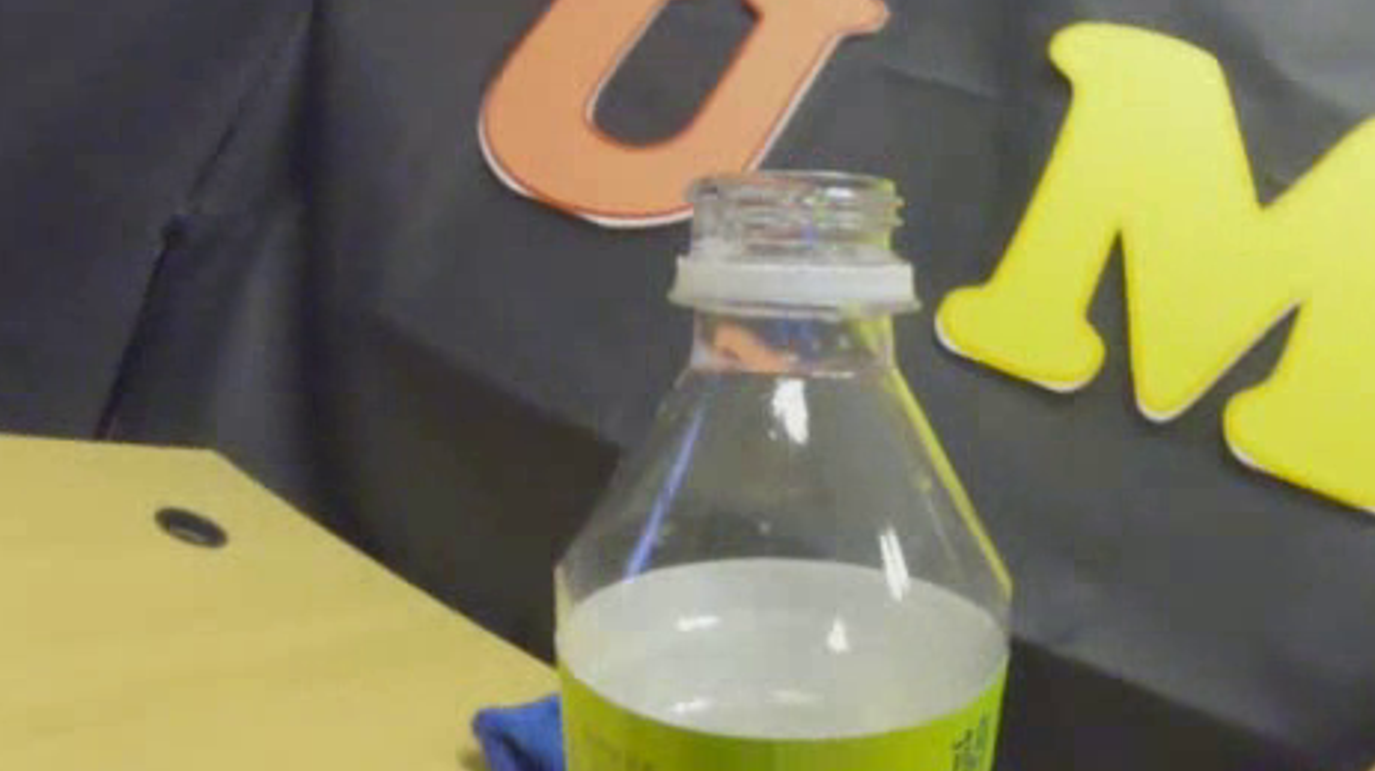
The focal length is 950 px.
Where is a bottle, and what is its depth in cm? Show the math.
Pixel: (781, 596)
Opposite edges: (561, 671), (1001, 671)
Span in pixels = 1001 - 561 = 440 px
Actual span ≈ 5.6 cm
Distance from the camera = focal length * actual span / span in pixels = 950 * 5.6 / 440 = 12.1 cm
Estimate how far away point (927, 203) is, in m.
0.671
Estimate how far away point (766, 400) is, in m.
0.121
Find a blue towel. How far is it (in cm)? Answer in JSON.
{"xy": [516, 730], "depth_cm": 45.2}
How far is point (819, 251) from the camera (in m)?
0.121
